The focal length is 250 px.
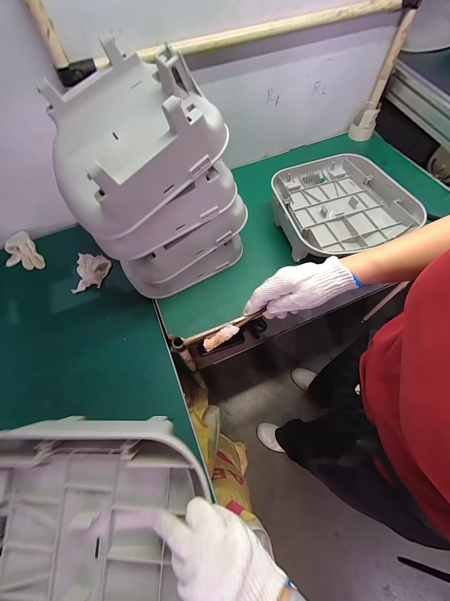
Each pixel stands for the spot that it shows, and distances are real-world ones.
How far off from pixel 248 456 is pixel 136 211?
110.2 cm

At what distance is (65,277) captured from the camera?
706 mm

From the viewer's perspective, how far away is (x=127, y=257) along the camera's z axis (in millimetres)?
498

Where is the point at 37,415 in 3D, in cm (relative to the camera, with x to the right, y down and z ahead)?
(-40.5, 24.8, 54.4)

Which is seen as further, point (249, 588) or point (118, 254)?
point (118, 254)

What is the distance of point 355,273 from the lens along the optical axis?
356 millimetres

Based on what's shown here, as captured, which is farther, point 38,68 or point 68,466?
point 38,68

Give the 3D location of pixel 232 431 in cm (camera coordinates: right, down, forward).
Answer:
(3.3, 59.8, 115.7)

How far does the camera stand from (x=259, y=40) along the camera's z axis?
597 mm

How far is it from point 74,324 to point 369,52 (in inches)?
44.87

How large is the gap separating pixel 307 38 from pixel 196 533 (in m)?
1.035

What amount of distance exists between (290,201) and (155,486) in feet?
2.180

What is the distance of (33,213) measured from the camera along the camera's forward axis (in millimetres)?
748

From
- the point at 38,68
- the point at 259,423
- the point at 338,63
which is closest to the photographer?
the point at 38,68

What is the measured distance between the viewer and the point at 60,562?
1.026ft

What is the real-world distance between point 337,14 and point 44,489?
1177 millimetres

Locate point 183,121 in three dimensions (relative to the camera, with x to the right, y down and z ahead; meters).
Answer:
(-0.060, -0.258, 0.363)

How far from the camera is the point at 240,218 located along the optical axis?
0.581 metres

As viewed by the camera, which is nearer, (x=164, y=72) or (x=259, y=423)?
(x=164, y=72)

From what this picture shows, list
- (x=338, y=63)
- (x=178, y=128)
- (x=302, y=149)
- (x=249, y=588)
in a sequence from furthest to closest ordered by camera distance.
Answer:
1. (x=302, y=149)
2. (x=338, y=63)
3. (x=178, y=128)
4. (x=249, y=588)

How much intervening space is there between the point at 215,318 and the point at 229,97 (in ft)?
2.044

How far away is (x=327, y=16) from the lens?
25.49 inches

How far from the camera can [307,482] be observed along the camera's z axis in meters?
1.060
